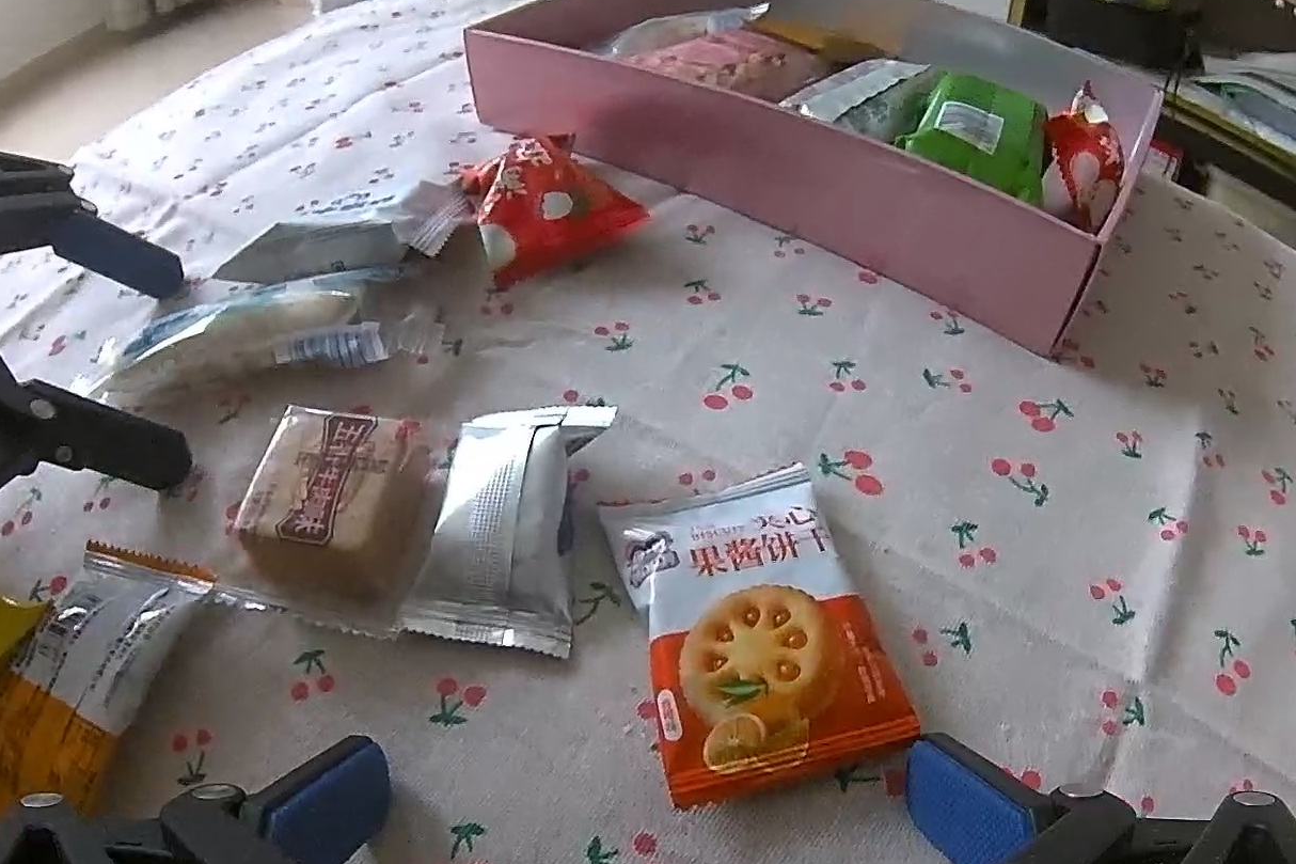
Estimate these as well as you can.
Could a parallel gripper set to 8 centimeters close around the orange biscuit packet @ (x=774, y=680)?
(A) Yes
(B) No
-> A
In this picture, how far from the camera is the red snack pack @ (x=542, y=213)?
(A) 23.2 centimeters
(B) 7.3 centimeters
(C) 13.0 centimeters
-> A
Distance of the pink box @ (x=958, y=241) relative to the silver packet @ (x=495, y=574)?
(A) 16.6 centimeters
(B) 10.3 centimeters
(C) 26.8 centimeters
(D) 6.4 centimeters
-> A
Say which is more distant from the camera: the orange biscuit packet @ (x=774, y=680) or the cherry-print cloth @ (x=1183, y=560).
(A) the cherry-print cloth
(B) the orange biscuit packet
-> A
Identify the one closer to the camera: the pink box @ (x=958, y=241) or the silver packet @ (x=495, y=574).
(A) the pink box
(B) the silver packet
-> B
